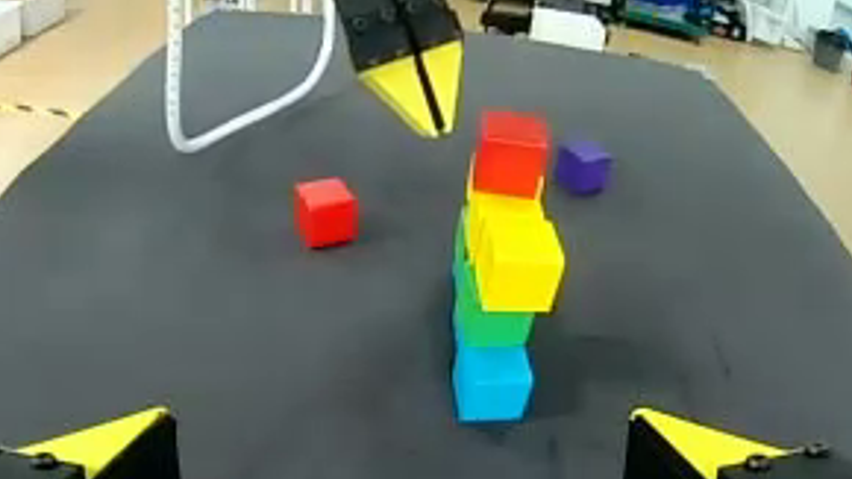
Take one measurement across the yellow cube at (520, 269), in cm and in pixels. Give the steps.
Physical span ≈ 4.2 cm
Edges: (520, 213), (520, 310)
Apparent span = 310 - 213 = 97 px
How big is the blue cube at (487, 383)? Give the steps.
Physical span ≈ 3.5 cm
Edges: (453, 383), (530, 383)
Apparent span = 530 - 453 = 77 px
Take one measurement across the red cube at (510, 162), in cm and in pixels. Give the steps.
Physical span ≈ 3.7 cm
Edges: (505, 195), (517, 117)
Apparent span = √((517 - 505)² + (195 - 117)²) = 79 px
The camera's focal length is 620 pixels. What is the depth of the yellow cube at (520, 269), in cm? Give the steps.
Distance = focal length · physical span / apparent span = 620 · 4.2 / 97 = 26.8 cm
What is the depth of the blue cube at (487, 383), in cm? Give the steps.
Distance = focal length · physical span / apparent span = 620 · 3.5 / 77 = 28.2 cm
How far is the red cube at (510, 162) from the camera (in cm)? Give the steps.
Distance = focal length · physical span / apparent span = 620 · 3.7 / 79 = 29.0 cm
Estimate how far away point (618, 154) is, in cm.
53.6
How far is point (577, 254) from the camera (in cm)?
40.8
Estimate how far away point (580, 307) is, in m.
0.363
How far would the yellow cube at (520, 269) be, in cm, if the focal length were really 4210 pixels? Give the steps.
Distance = focal length · physical span / apparent span = 4210 · 4.2 / 97 = 182.3 cm
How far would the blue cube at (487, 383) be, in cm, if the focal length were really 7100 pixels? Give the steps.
Distance = focal length · physical span / apparent span = 7100 · 3.5 / 77 = 322.7 cm
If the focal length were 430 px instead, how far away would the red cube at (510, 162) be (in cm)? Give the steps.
Distance = focal length · physical span / apparent span = 430 · 3.7 / 79 = 20.1 cm
